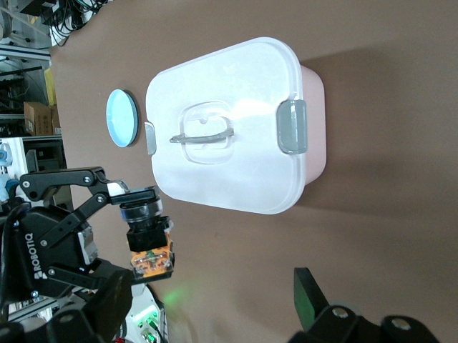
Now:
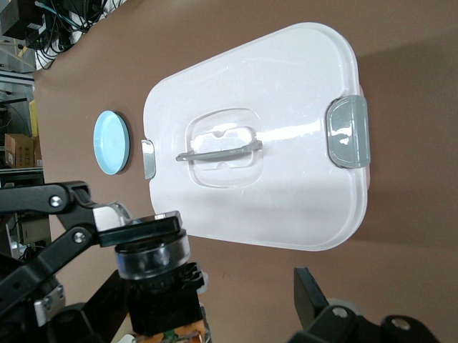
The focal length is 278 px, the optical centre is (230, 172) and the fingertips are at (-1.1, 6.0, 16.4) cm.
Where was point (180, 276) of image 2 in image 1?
[155, 222]
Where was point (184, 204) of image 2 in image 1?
[178, 176]
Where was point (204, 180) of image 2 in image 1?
[193, 157]
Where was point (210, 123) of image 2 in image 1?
[196, 112]
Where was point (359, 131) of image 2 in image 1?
[299, 126]
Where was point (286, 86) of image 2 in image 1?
[250, 88]
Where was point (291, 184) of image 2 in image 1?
[253, 163]
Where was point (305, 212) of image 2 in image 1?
[261, 185]
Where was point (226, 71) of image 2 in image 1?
[208, 71]
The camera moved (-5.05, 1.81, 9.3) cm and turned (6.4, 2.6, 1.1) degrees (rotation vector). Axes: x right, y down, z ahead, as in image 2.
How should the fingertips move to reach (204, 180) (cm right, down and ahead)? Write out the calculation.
Match in image 1: (193, 157)
Lens distortion: small
Without the rotation = (193, 157) rotated by (-6.4, -2.6, -1.1) degrees = (180, 189)
Disparity in x = 180 - 204 = -24 px
Pixels from centre = 180 - 230 = -50 px
Depth = (focal length * move right - pixels from centre * move ahead) / disparity = (278 * (-5.05) - (-50) * 9.3) / (-24) = (-1403.9 - (-465)) / (-24) = -938.9 / (-24) = 39.1 cm
Right of the camera = (x - centre x) * depth / focal length = (204 - 230) * 39.1 / 278 = -3.7 cm
Down from the camera = (y - centre y) * depth / focal length = (180 - 172) * 39.1 / 278 = 1.1 cm
From the fingertips = (right, down, depth) - fingertips = (-3.7, 1.1, 39.1) - (-1.1, 6.0, 16.4) = (-2.6, -4.9, 22.7) cm
Between the fingers? no
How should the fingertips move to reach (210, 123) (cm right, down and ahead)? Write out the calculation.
Match in image 1: (196, 112)
Lens distortion: small
Without the rotation = (196, 112) rotated by (-6.4, -2.6, -1.1) degrees = (183, 144)
Disparity in x = 183 - 210 = -27 px
Pixels from centre = 183 - 230 = -47 px
Depth = (focal length * move right - pixels from centre * move ahead) / disparity = (278 * (-5.05) - (-47) * 9.3) / (-27) = (-1403.9 - (-437.1)) / (-27) = -966.8 / (-27) = 35.8 cm
Right of the camera ~ -2.7 cm
Down from the camera ~ -6.4 cm
From the fingertips = (right, down, depth) - fingertips = (-2.7, -6.4, 35.8) - (-1.1, 6.0, 16.4) = (-1.6, -12.4, 19.4) cm
Between the fingers? no
